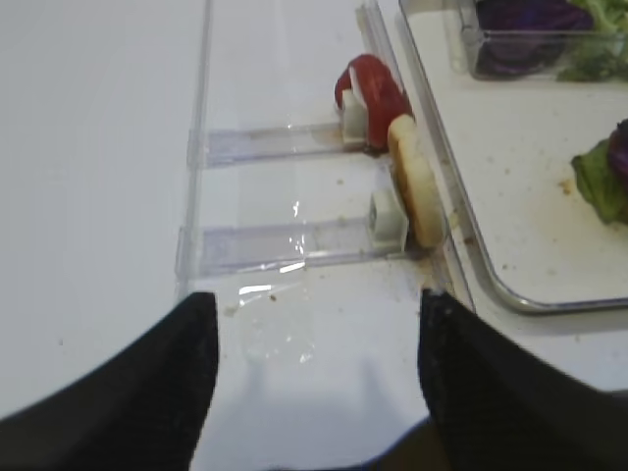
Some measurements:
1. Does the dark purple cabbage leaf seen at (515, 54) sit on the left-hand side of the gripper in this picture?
No.
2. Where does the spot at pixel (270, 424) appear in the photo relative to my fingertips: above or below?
Below.
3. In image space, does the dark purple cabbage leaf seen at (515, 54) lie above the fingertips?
Yes.
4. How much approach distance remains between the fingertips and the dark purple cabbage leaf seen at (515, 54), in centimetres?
34.0 cm.
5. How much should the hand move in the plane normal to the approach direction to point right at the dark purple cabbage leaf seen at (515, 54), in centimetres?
Right 17.7 cm, up 4.5 cm.
